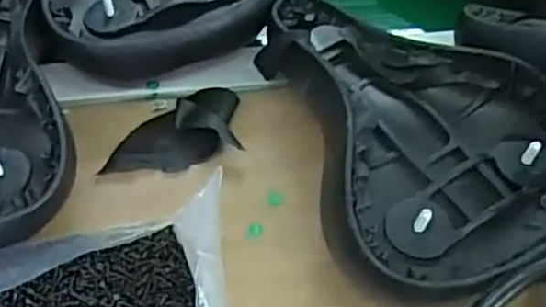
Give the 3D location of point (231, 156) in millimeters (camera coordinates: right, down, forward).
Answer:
(-30, 3, 497)

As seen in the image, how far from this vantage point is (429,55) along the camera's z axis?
47.2 cm

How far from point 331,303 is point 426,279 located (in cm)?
7.2

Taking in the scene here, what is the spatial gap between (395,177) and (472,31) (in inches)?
5.86

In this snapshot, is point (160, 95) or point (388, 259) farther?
point (160, 95)

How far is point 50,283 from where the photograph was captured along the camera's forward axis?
1.362 ft

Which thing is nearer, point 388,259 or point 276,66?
point 388,259

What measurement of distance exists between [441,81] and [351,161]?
10.3 centimetres

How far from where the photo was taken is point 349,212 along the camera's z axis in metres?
0.406

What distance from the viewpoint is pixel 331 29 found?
510 mm

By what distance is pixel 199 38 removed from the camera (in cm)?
50.6

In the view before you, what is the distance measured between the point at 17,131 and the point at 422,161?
10.27 inches

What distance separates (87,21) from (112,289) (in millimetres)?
204

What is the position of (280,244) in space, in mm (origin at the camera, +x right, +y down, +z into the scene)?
(5, 62, 471)

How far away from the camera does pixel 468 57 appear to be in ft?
1.534

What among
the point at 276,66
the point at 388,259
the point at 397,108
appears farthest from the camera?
the point at 276,66

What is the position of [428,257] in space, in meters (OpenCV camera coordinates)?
(0.090, 0.062, 0.417)

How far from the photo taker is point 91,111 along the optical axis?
20.25 inches

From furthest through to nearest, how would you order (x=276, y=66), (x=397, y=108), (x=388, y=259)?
(x=276, y=66) > (x=397, y=108) > (x=388, y=259)

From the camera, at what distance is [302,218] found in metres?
0.482

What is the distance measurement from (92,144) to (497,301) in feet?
0.978

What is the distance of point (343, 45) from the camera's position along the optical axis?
50.0 centimetres
